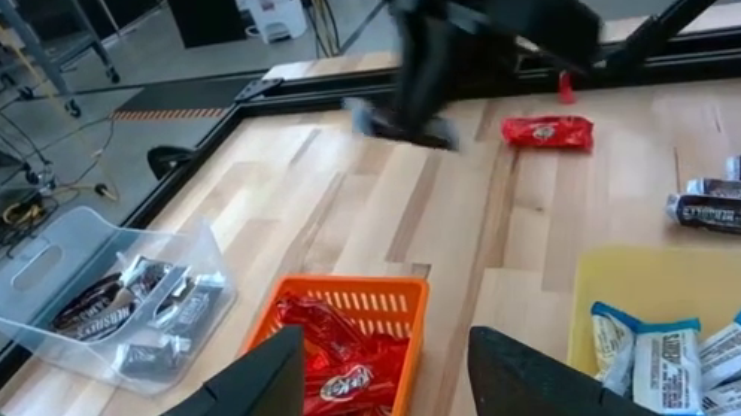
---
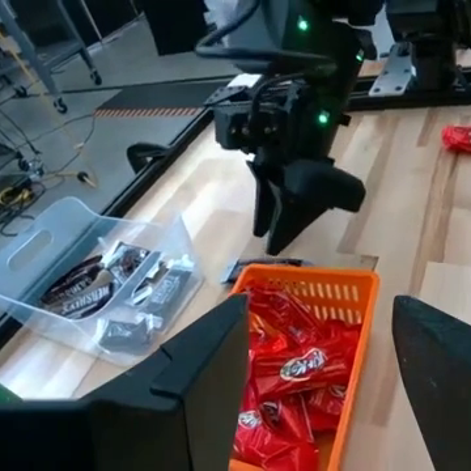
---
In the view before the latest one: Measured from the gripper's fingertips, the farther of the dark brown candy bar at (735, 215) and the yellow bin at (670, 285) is the dark brown candy bar.
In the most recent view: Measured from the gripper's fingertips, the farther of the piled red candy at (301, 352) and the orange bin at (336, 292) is the orange bin.
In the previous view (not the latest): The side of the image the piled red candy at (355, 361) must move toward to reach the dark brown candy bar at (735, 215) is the right.
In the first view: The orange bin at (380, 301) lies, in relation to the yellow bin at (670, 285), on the left side of it in the image.
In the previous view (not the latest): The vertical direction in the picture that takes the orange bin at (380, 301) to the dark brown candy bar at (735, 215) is up.
